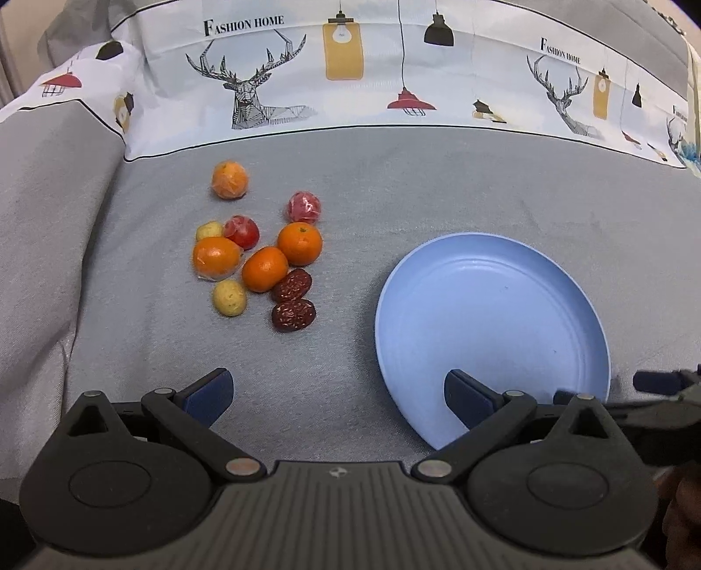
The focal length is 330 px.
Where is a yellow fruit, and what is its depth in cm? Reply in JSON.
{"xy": [230, 301], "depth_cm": 23.6}
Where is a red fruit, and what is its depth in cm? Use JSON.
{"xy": [242, 230], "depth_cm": 26.8}
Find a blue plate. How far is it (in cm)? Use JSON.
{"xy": [483, 305], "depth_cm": 24.9}
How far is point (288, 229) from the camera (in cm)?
25.9
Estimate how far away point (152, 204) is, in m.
0.318
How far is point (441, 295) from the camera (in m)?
0.251
